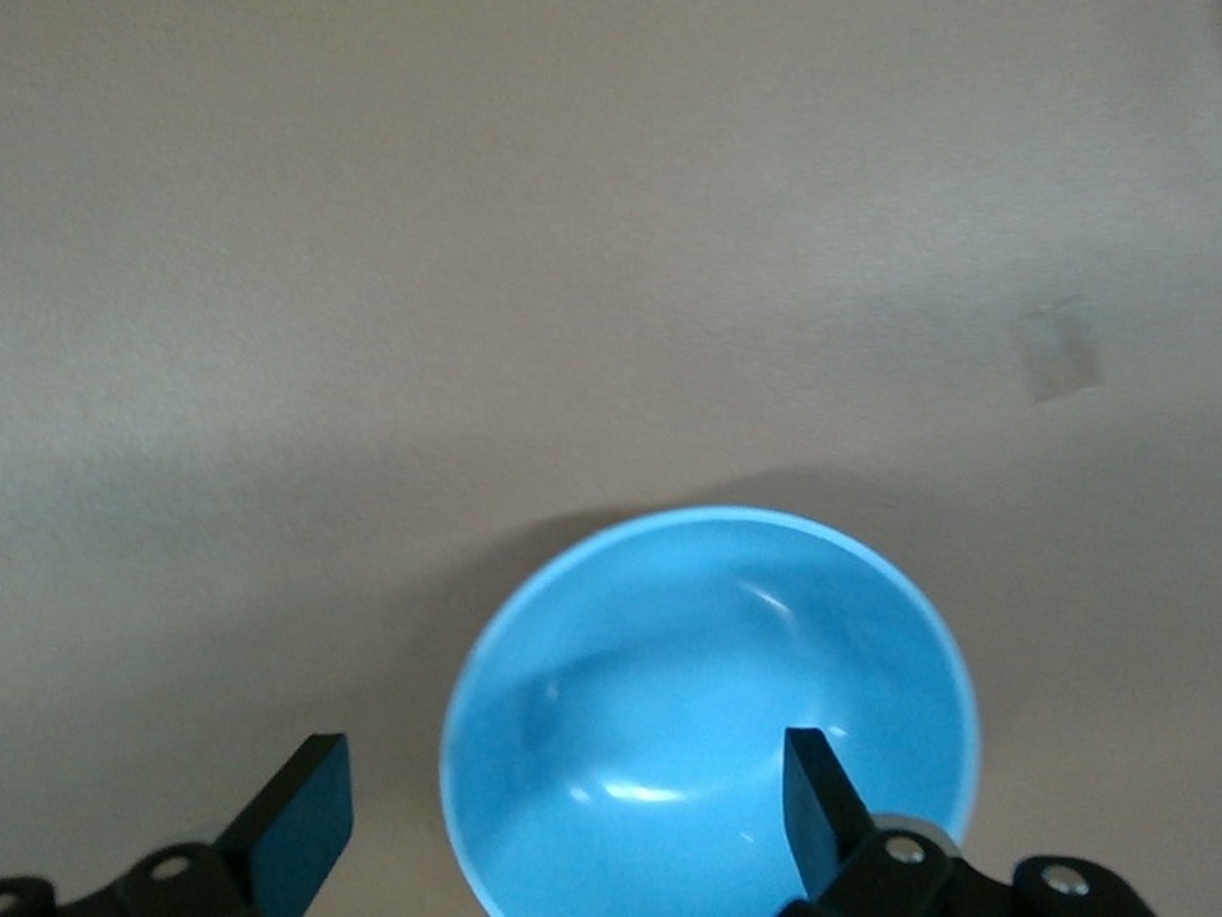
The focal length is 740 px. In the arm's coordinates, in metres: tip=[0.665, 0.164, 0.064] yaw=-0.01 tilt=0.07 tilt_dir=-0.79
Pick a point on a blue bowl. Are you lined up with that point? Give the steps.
Blue bowl: pixel (631, 692)
Spot straight below the gripper: (572, 656)
Gap right in the image: about 0.017 m
Gap up in the image: about -0.014 m
Image right, in the arm's axes = (cos(yaw), sin(yaw)) = (cos(-0.01), sin(-0.01)) = (1.000, -0.010)
Image up, in the arm's axes = (-sin(yaw), cos(yaw)) = (0.010, 1.000)
Move = gap right * image right + gap up * image up = 0.017 * (1.000, -0.010) + (-0.014) * (0.010, 1.000) = (0.017, -0.014) m
Target = tip + move = (0.665, 0.164) + (0.017, -0.014) = (0.682, 0.150) m
Length of the move = sqrt(0.017^2 + (-0.014)^2) = 0.022 m
Lined up (within 0.02 m)? 0.022 >= 0.02, so no
